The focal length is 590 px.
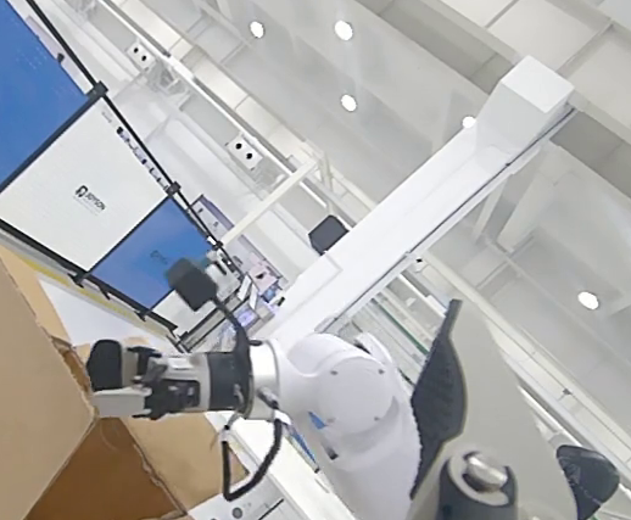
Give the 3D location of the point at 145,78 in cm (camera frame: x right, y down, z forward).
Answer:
(-201.9, -223.3, 690.7)

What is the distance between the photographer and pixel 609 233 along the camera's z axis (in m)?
6.384

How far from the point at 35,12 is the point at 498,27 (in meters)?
4.218

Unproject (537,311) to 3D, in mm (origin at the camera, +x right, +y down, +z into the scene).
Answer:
(2456, 594, 7373)

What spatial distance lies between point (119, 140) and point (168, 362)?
355.8 centimetres

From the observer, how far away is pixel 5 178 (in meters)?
3.239

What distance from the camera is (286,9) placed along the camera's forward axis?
22.458ft

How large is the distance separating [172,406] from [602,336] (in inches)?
294.44

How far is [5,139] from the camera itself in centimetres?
303.5

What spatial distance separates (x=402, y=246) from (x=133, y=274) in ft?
7.976

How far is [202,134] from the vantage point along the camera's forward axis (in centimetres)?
703.7

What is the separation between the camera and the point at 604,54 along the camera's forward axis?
5.494m

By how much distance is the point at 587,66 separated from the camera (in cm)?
546.6

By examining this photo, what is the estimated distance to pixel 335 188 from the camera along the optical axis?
7.405 meters

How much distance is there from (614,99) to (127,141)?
3972 millimetres

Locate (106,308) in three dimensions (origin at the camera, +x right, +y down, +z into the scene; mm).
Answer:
(-1716, 408, 4668)

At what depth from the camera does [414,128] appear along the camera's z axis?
6.913 m

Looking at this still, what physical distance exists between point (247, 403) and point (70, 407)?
26.9 centimetres
